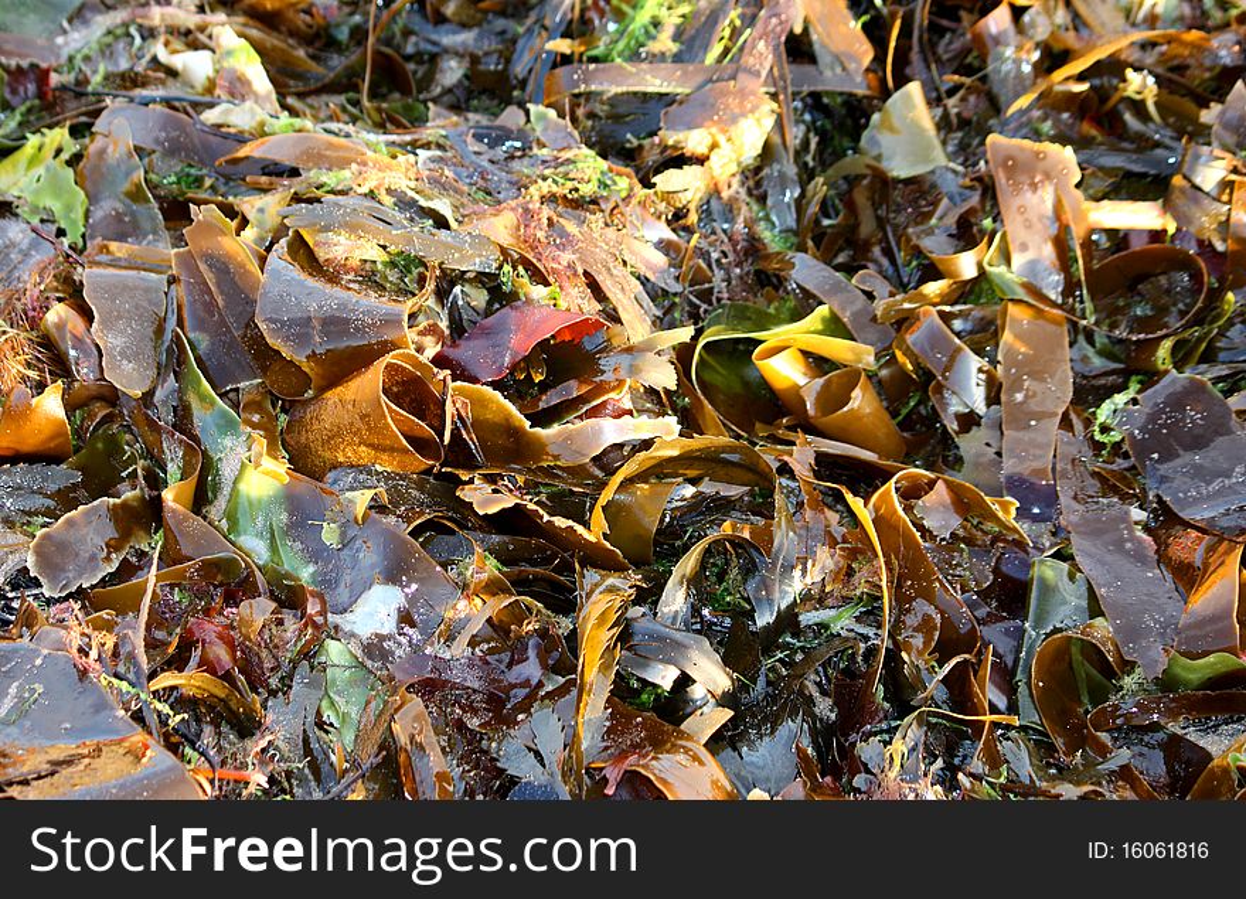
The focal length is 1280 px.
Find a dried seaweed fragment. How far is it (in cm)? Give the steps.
Pixel: (88, 542)
Edges: (36, 576), (147, 504)
Size in pixels = √((147 − 36)² + (576 − 504)²) = 132 px
Actual size ≈ 9.1 cm
Distance = focal length × actual size / size in pixels = 1280 × 9.1 / 132 = 88.2 cm
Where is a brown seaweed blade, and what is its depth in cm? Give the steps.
Pixel: (1116, 561)
Edges: (1059, 436), (1164, 666)
Size in pixels = √((1164 − 1059)² + (666 − 436)²) = 253 px
Actual size ≈ 17.9 cm
Distance = focal length × actual size / size in pixels = 1280 × 17.9 / 253 = 90.6 cm
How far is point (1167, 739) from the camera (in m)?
0.856
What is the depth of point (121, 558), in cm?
88.1
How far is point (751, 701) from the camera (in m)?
0.868
